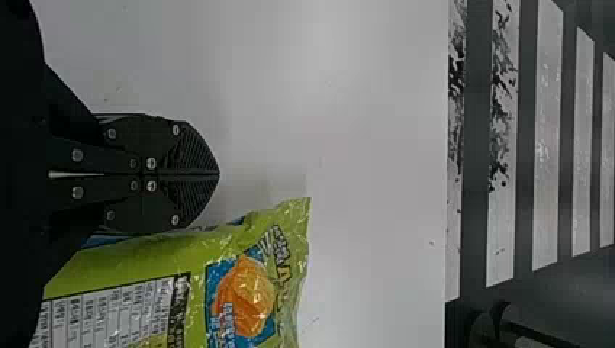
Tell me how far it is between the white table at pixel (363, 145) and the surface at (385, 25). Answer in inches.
5.6 inches
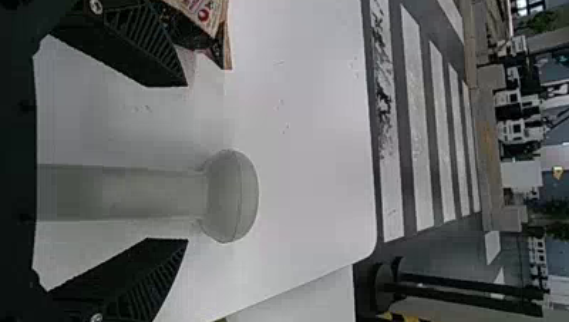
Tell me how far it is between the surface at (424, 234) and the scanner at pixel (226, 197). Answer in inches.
124.6 inches
